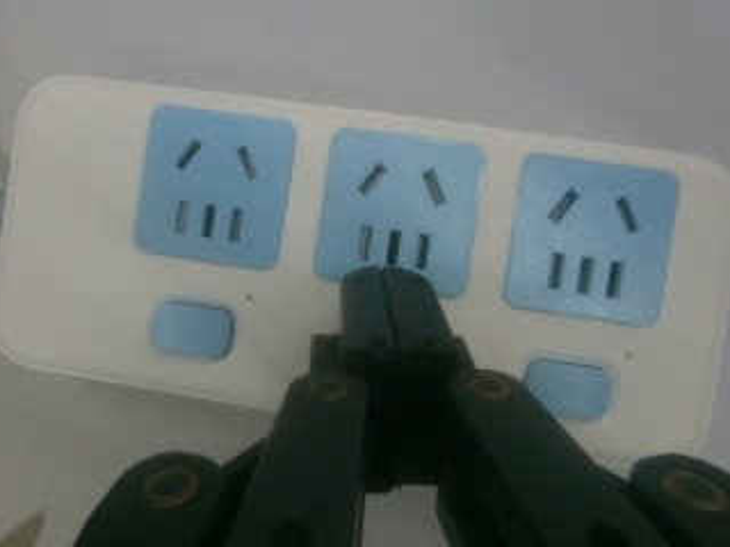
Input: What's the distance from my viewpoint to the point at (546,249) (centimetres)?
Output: 11.0 cm
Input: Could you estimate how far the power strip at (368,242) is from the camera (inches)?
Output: 4.3 in
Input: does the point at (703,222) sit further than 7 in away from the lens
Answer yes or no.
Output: no
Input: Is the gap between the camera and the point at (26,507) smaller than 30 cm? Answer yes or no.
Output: yes
